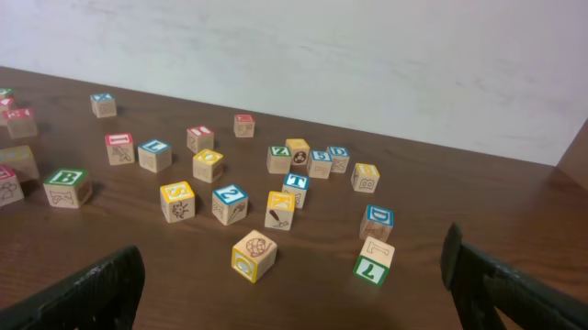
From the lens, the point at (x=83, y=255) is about 0.27 metres away.
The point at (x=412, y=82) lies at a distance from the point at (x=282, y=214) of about 0.40 metres.
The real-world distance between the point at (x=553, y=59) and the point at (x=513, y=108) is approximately 0.10 metres.
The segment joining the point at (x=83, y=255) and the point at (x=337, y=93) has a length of 0.48 metres.
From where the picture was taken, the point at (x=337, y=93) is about 0.59 metres away.
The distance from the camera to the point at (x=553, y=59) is 0.53 metres.
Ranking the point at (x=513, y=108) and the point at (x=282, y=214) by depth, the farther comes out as the point at (x=513, y=108).
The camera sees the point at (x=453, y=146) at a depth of 0.63 metres.
